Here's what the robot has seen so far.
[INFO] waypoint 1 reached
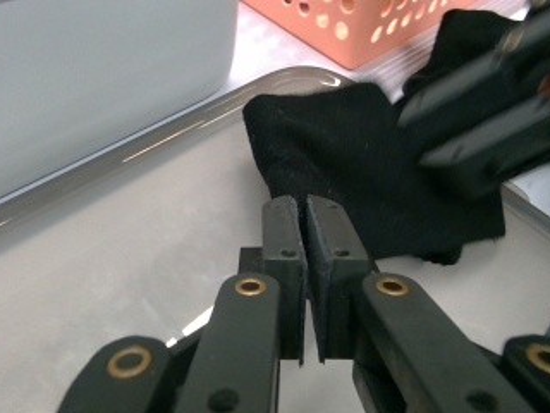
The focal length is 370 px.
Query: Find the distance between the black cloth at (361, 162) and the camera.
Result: 0.131 meters
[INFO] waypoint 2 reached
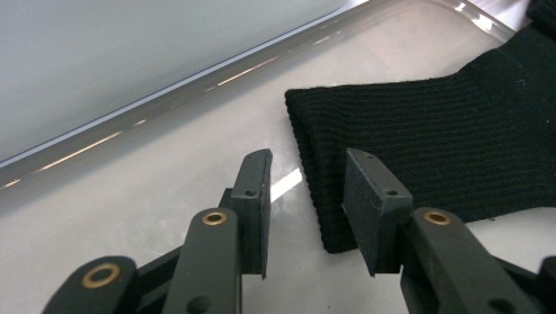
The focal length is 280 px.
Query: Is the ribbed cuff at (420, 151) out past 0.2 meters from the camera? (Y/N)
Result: N
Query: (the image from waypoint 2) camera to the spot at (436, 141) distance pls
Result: 0.117 meters
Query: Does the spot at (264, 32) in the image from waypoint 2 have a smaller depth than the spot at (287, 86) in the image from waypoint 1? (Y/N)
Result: Y
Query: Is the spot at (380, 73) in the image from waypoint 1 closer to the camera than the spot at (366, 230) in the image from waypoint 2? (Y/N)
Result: N
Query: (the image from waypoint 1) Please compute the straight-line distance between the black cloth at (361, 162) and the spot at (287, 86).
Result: 0.095 meters
